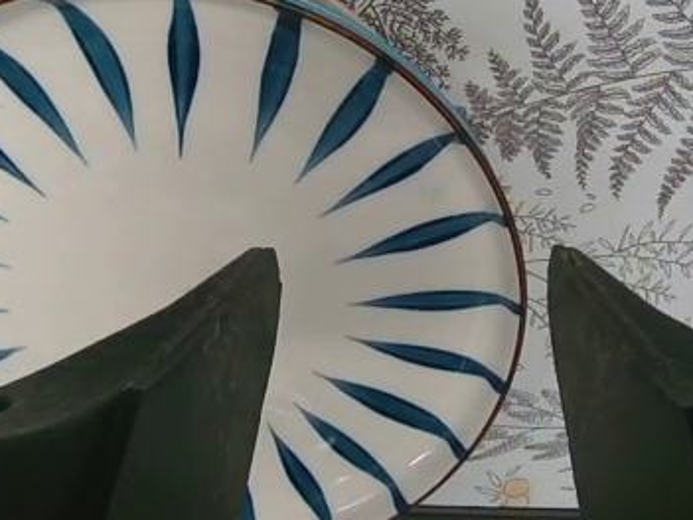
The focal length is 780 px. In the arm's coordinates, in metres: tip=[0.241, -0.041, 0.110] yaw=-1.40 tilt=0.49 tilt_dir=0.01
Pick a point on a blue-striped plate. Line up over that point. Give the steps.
Blue-striped plate: at (74, 147)
Where the gripper would land: (393, 138)
Offset right in the image ≈ -0.087 m
Offset up in the image ≈ -0.001 m
Image right, in the arm's axes = (cos(yaw), sin(yaw)) = (cos(-1.40), sin(-1.40)) = (0.170, -0.985)
Image up, in the arm's axes = (-sin(yaw), cos(yaw)) = (0.985, 0.170)
Move = offset right × image right + offset up × image up = -0.087 × (0.170, -0.985) + (-0.001) × (0.985, 0.170) = (-0.016, 0.086) m
Goal = tip + move = (0.241, -0.041) + (-0.016, 0.086) = (0.225, 0.045) m
Length of the move = √((-0.016)² + 0.086²) = 0.087 m
Lined up before the move (within 0.02 m)? 0.087 ≥ 0.02, so no
